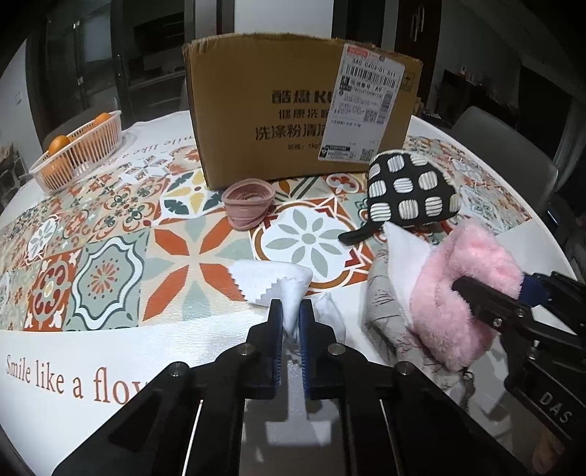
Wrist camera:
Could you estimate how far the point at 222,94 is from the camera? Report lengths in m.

Somewhere near 0.142 meters.

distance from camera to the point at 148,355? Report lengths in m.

It's 0.109 meters away.

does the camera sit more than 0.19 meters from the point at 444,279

No

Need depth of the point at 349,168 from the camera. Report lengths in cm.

About 23.9 centimeters from the camera.

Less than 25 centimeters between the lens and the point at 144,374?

Yes

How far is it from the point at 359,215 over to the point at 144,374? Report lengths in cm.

Approximately 20.9 centimeters.

